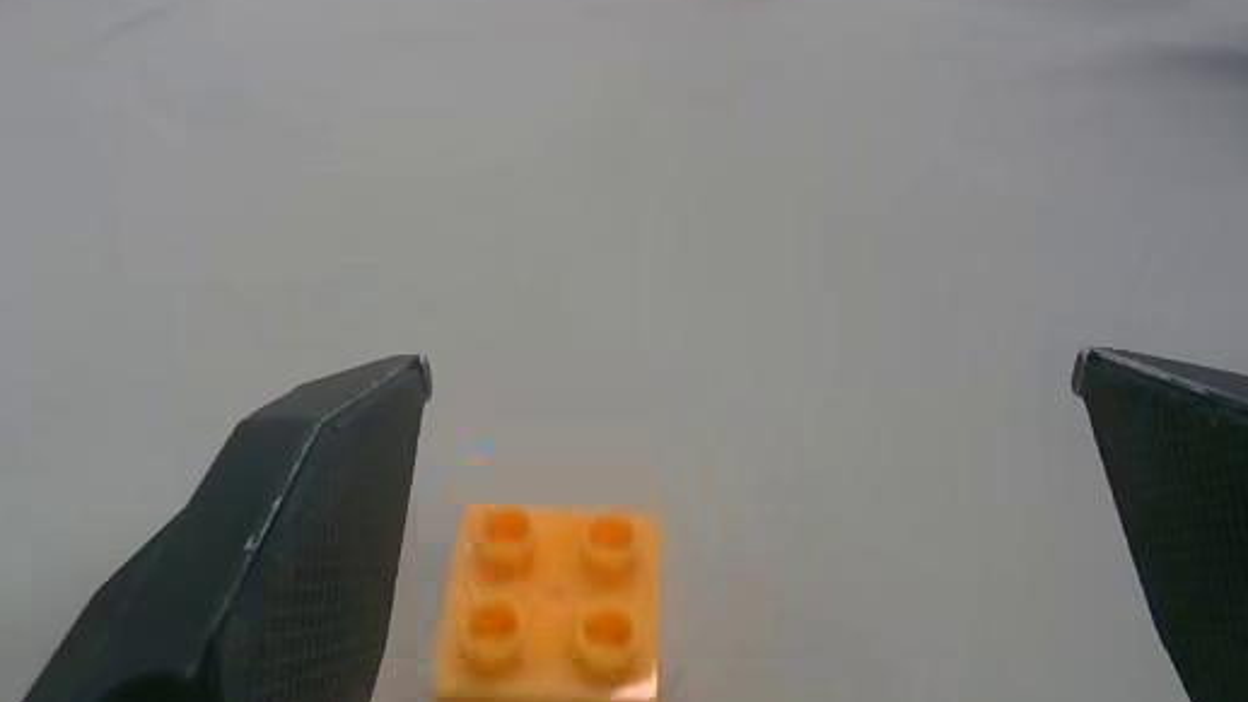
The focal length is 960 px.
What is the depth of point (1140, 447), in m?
0.089
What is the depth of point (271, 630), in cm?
6.2
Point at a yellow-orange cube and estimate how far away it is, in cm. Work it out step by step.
Pixel: (546, 650)
Opposite edges: (438, 652), (658, 659)
Span in the image = sqrt((658 - 438)^2 + (659 - 652)^2) = 220 px
Physical span ≈ 3.0 cm
Distance = focal length * physical span / span in the image = 960 * 3.0 / 220 = 13.1 cm
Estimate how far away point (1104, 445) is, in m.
0.096
